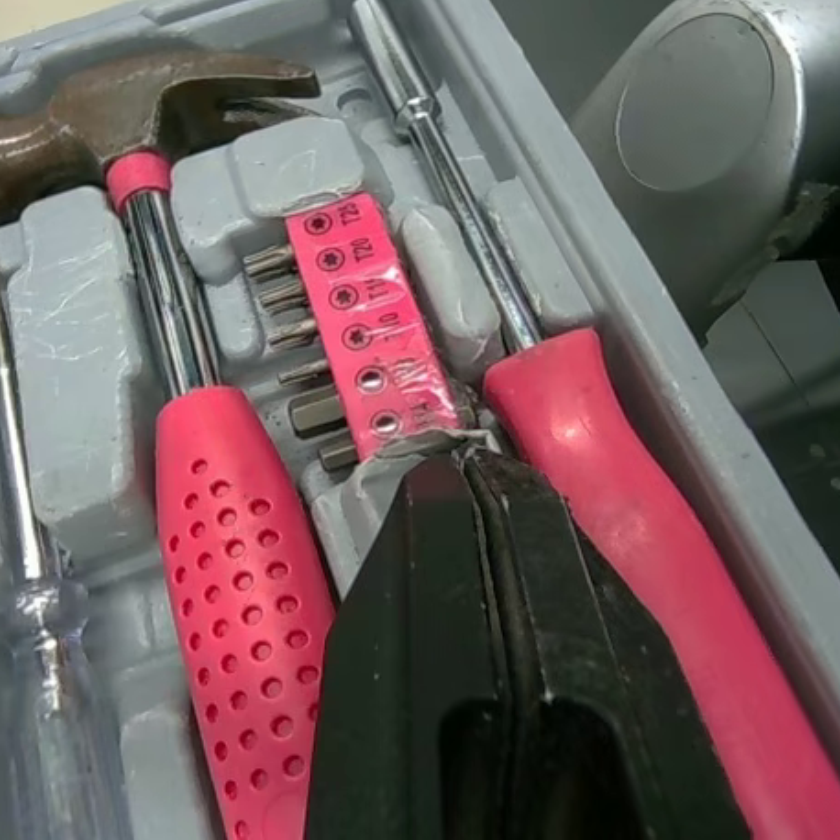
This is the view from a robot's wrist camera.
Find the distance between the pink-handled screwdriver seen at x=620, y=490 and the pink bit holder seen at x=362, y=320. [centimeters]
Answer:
Best guess: 4.2 cm.
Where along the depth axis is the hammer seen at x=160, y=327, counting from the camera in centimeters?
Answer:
11.0 cm or so.
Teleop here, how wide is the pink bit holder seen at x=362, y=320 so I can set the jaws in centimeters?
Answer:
Probably around 1.4 cm.
